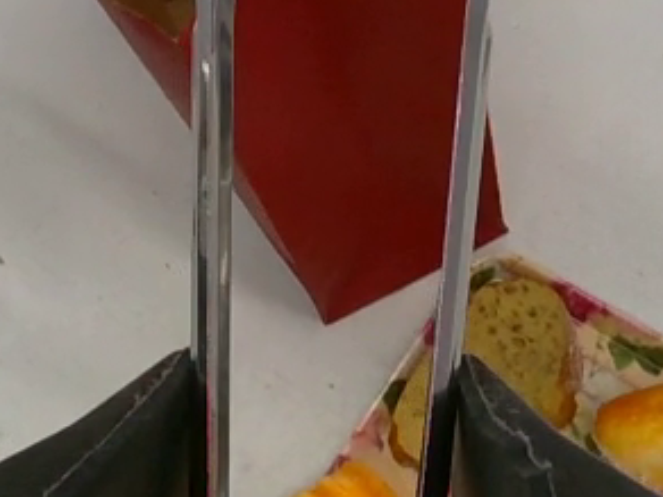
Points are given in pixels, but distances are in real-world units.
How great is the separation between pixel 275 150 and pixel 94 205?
244 mm

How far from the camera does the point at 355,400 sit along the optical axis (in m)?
0.470

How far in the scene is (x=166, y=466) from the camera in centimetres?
12.1

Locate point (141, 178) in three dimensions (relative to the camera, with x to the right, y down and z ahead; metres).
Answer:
(-0.114, -0.042, 0.541)

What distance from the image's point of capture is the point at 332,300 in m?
0.469

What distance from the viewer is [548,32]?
1.727 feet

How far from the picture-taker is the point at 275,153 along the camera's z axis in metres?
0.330

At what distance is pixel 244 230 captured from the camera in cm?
51.8

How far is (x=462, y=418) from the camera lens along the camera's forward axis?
12.4cm

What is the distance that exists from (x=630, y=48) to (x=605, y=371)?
0.633ft

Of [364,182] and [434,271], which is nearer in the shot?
[364,182]

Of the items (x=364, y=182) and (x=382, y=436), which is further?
(x=382, y=436)

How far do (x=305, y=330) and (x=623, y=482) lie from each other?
1.317 ft

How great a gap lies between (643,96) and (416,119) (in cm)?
20.5

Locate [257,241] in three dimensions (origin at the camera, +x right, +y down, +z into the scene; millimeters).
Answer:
(-42, -4, 514)

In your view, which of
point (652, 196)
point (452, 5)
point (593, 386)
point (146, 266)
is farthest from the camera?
point (146, 266)

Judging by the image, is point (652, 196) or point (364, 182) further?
point (652, 196)

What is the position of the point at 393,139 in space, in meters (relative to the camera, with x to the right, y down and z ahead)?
(0.026, -0.044, 0.366)

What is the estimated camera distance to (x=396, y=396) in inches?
17.80

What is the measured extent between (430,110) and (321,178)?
0.051 m

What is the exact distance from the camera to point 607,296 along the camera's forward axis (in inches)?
18.31

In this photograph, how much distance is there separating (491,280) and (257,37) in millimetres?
229

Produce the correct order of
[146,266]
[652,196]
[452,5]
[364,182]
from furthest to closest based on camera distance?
[146,266], [652,196], [364,182], [452,5]
